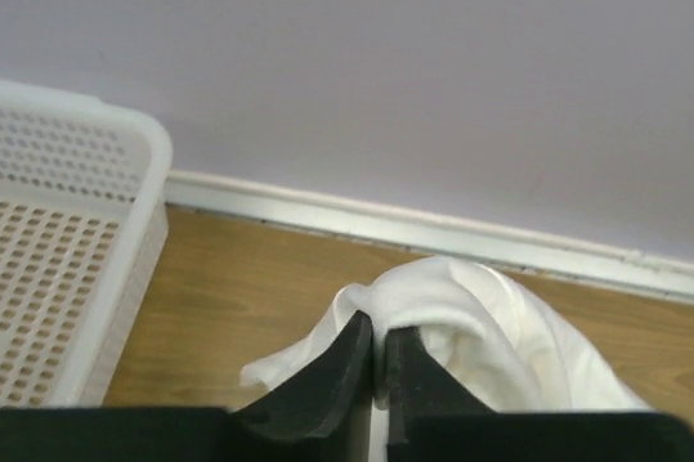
How far does the white cloth @ [453, 304] sit from the gripper fingertips? Report lengths in cm. Digits only. -> 2.2
